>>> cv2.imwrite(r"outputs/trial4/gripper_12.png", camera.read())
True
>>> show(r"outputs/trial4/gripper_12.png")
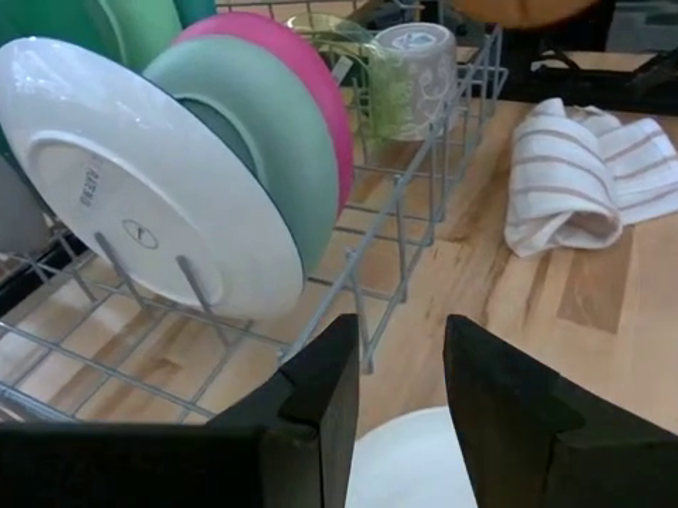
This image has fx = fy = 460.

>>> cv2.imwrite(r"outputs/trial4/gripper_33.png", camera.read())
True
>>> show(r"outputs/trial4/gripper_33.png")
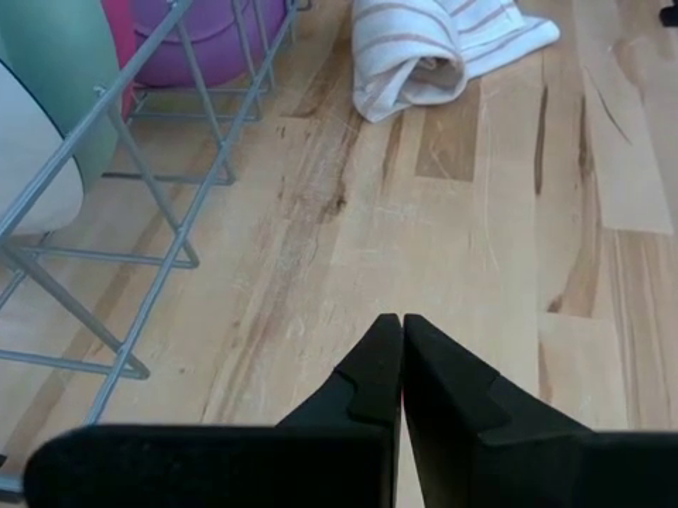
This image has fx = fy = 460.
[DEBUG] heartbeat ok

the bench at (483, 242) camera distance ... 304 mm
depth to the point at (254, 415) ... 247 mm
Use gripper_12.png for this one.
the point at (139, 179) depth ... 236 mm
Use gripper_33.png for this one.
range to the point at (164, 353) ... 274 mm
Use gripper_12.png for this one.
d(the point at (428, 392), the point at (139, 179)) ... 241 mm
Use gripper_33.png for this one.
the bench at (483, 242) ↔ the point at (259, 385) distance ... 171 mm
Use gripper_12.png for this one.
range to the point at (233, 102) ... 270 mm
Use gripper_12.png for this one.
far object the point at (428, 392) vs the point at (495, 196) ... the point at (495, 196)
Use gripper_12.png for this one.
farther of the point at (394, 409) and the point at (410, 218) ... the point at (410, 218)
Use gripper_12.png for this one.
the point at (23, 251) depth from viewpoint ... 458 mm
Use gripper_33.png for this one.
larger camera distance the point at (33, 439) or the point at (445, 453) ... the point at (33, 439)
